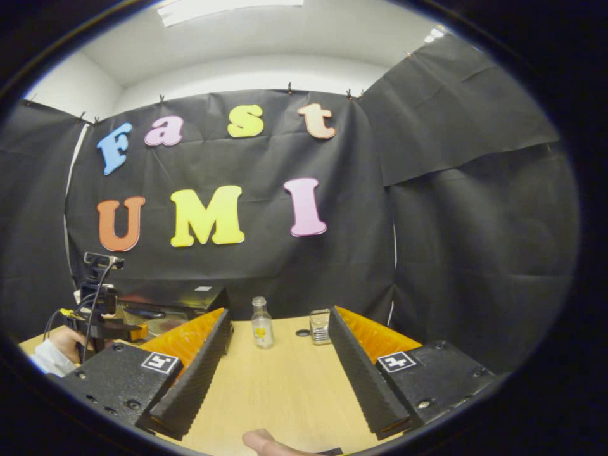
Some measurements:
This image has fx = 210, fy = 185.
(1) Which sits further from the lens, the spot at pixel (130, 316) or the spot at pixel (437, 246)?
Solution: The spot at pixel (437, 246)
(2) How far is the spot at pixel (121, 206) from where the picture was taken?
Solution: 27.6 inches
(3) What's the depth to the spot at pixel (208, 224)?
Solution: 33.3 inches
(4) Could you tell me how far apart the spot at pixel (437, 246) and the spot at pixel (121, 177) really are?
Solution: 60.7 inches
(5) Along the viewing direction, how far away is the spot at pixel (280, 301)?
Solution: 34.5 inches
